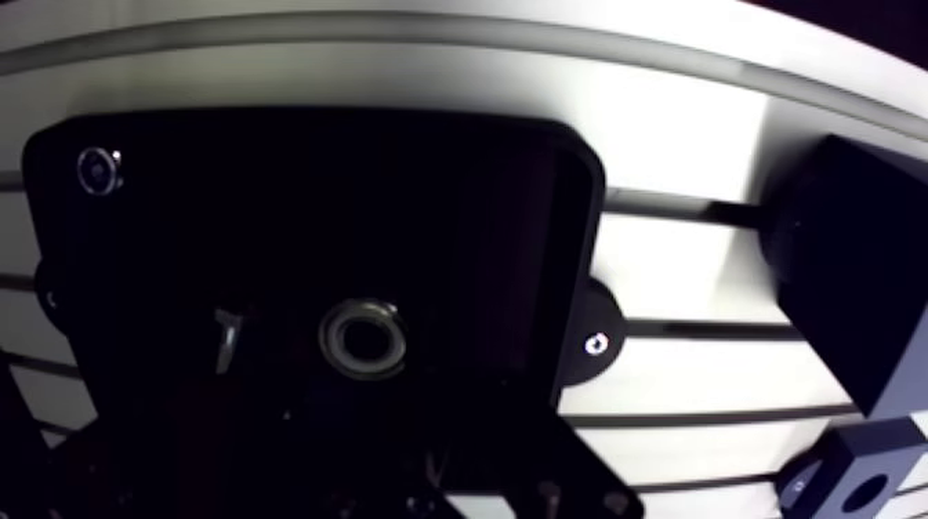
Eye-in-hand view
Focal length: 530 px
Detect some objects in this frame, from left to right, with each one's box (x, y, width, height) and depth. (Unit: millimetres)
- black block: [22, 108, 583, 410]; 177 mm
- metal ring: [319, 300, 87, 80]; 174 mm
- metal ring: [584, 333, 25, 23]; 184 mm
- black block: [762, 137, 166, 281]; 142 mm
- black block: [776, 418, 152, 101]; 213 mm

